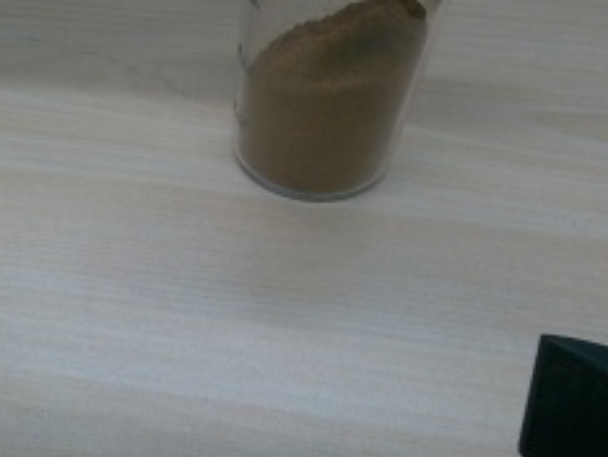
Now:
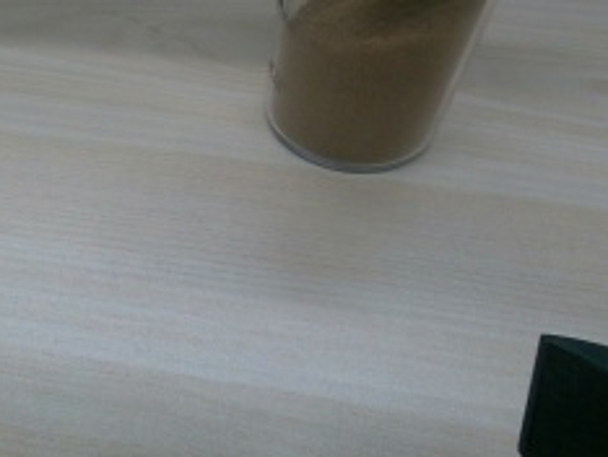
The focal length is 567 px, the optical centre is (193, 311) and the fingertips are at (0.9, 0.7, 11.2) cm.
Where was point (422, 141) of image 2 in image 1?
[376, 171]
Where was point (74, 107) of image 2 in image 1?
[55, 143]
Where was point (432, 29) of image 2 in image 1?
[374, 74]
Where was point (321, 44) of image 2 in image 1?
[277, 87]
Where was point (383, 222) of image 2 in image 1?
[339, 246]
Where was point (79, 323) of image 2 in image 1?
[57, 344]
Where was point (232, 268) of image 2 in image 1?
[200, 292]
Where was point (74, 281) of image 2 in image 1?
[52, 306]
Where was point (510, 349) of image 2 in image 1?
[453, 362]
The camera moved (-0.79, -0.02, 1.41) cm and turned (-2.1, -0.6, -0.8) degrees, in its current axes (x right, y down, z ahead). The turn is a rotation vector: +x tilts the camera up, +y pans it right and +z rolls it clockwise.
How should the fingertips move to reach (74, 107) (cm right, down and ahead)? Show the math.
In image 1: (55, 143)
Lens distortion: small
Without the rotation = (55, 143) rotated by (2.1, 0.6, 0.8) degrees = (62, 119)
Parallax in x = 62 − 74 = -12 px
Pixels from centre = 62 − 193 = -131 px
Depth = (focal length × move right − pixels from centre × move ahead) / parallax = (567 × (-0.79) − (-131) × 1.41) / (-12) = (-447.93 − (-184.71)) / (-12) = -263.22 / (-12) = 21.9 cm
Right of the camera = (x − centre x) × depth / focal length = (74 − 193) × 21.9 / 567 = -4.6 cm
Down from the camera = (y − centre y) × depth / focal length = (107 − 311) × 21.9 / 567 = -7.9 cm
From the fingertips = (right, down, depth) − fingertips = (-4.6, -7.9, 21.9) − (0.9, 0.7, 11.2) = (-5.5, -8.6, 10.7) cm
Would closing now pinch that exact spot? no
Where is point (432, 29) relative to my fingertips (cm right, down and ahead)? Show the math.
In image 1: (374, 74)
Lens distortion: small
Without the rotation = (374, 74) rotated by (2.1, 0.6, 0.8) degrees = (387, 51)
Parallax in x = 387 − 432 = -45 px
Pixels from centre = 387 − 193 = 194 px
Depth = (focal length × move right − pixels from centre × move ahead) / parallax = (567 × (-0.79) − 194 × 1.41) / (-45) = (-447.93 − 273.54) / (-45) = -721.47 / (-45) = 16.0 cm
Right of the camera = (x − centre x) × depth / focal length = (432 − 193) × 16.0 / 567 = 6.7 cm
Down from the camera = (y − centre y) × depth / focal length = (29 − 311) × 16.0 / 567 = -8.0 cm
From the fingertips = (right, down, depth) − fingertips = (6.7, -8.0, 16.0) − (0.9, 0.7, 11.2) = (5.8, -8.7, 4.8) cm
Would closing now pinch that exact spot? no
